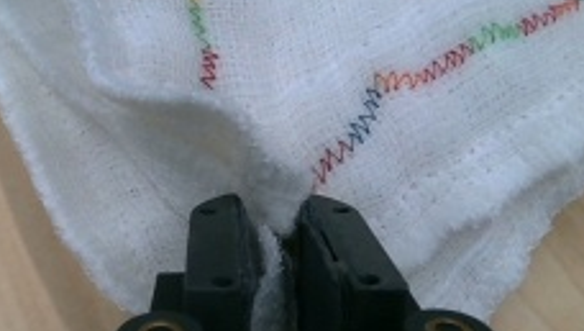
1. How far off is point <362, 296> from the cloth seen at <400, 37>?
66 mm.
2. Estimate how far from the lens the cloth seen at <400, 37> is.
119 mm.
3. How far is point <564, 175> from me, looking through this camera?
117 mm.
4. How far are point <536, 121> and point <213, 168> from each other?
64 mm.
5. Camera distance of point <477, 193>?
104 mm.
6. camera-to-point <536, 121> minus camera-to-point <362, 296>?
43 mm.
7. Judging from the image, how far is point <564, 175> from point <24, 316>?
110 mm.
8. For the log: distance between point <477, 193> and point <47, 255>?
83 mm.
